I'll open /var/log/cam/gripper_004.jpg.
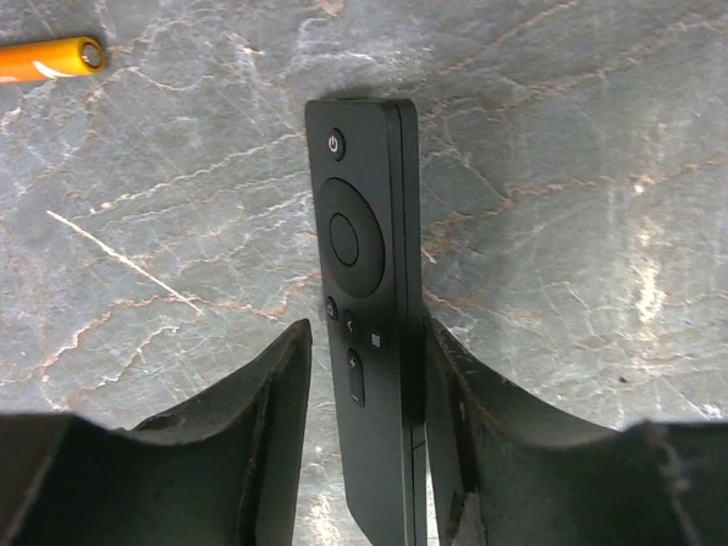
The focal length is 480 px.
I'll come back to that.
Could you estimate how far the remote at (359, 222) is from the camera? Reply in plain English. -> The distance from the camera to the remote at (359, 222) is 12.2 cm.
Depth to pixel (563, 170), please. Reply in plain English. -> In this image, the depth of pixel (563, 170) is roughly 12.1 cm.
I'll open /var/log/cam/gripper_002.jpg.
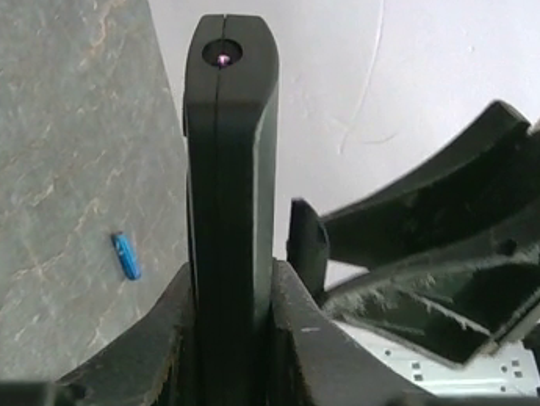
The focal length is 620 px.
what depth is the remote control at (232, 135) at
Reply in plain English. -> The distance between the camera and the remote control at (232, 135) comes out to 8.3 cm.
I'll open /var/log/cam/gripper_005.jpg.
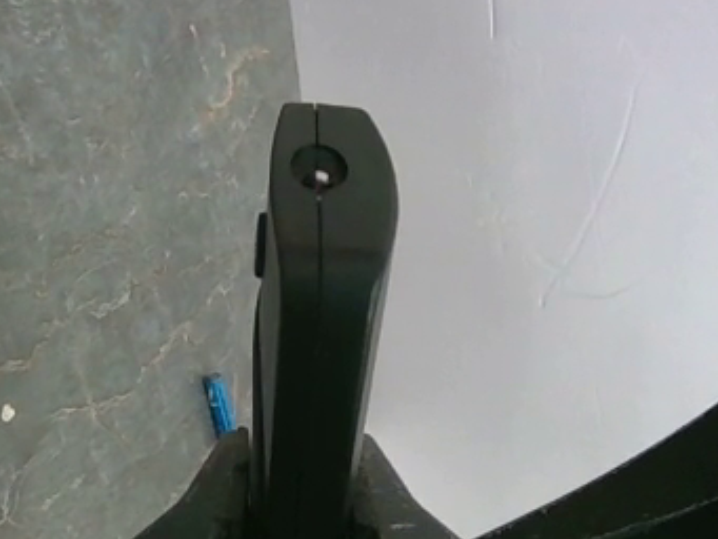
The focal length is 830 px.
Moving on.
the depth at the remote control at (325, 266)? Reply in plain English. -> The remote control at (325, 266) is at a depth of 8.3 cm.
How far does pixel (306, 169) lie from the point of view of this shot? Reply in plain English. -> Seen from the camera, pixel (306, 169) lies at a depth of 9.2 cm.
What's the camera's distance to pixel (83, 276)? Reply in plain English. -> As far as I can tell, pixel (83, 276) is 34.1 cm from the camera.
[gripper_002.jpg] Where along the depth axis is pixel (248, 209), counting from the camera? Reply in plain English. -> Pixel (248, 209) lies at roughly 9.0 cm from the camera.
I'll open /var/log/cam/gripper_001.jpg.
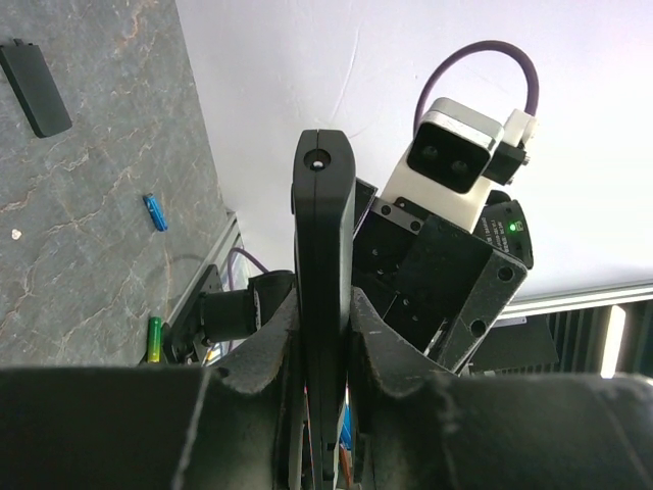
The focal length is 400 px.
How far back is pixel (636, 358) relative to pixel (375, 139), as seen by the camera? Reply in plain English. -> The depth offset of pixel (636, 358) relative to pixel (375, 139) is 172.6 cm.
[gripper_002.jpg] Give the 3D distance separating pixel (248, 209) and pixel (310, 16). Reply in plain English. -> distance from pixel (248, 209) to pixel (310, 16) is roughly 70.5 cm
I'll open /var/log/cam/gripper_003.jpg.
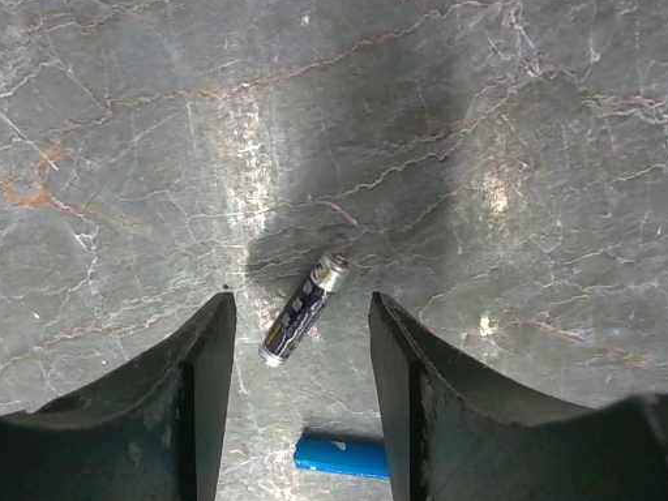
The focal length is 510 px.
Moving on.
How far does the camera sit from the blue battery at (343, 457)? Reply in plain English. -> As far as I can tell, the blue battery at (343, 457) is 17.3 cm from the camera.
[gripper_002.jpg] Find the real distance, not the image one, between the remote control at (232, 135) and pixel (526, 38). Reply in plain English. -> A straight line from the remote control at (232, 135) to pixel (526, 38) would be 75.3 cm long.
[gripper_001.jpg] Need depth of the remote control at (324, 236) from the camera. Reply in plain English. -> The estimated depth of the remote control at (324, 236) from the camera is 8.1 cm.
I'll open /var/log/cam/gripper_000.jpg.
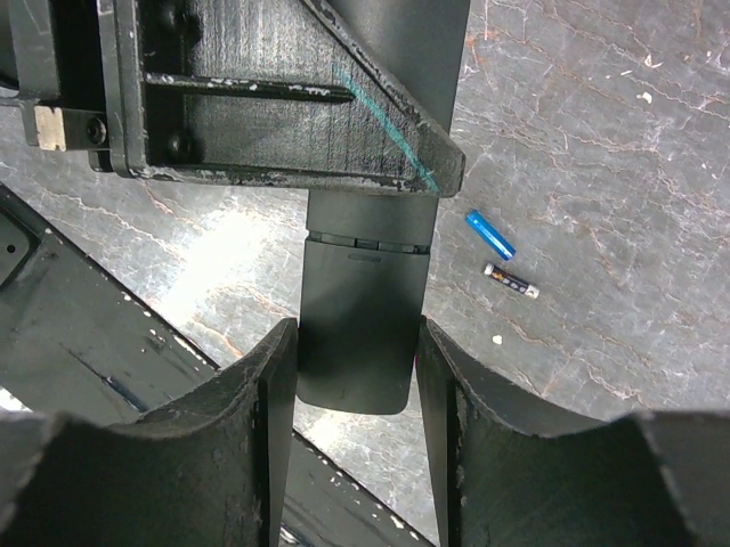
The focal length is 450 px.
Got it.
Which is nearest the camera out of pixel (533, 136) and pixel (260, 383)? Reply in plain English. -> Of pixel (533, 136) and pixel (260, 383), the one in front from the camera's view is pixel (260, 383).
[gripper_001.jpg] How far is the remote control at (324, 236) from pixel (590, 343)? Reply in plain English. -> Measured in 3D, the distance from the remote control at (324, 236) to pixel (590, 343) is 341.7 cm.
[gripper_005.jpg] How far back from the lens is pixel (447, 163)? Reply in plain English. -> As far as I can tell, pixel (447, 163) is 74.5 cm from the camera.
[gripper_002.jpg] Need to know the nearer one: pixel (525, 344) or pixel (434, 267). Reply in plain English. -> The nearer to the camera, of pixel (525, 344) and pixel (434, 267), is pixel (434, 267).
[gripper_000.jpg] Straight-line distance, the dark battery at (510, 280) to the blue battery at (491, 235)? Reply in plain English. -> A straight line from the dark battery at (510, 280) to the blue battery at (491, 235) would be 3.5 cm long.
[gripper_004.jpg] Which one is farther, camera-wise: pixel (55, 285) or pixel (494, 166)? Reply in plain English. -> Comparing how far pixel (55, 285) and pixel (494, 166) are from the camera, the farther is pixel (55, 285).
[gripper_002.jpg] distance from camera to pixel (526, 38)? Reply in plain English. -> Pixel (526, 38) lies at roughly 74.2 cm from the camera.
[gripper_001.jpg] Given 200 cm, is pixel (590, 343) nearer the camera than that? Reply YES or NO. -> NO.
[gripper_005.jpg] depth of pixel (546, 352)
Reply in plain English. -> From where the picture was taken, pixel (546, 352) is about 74.9 cm away.
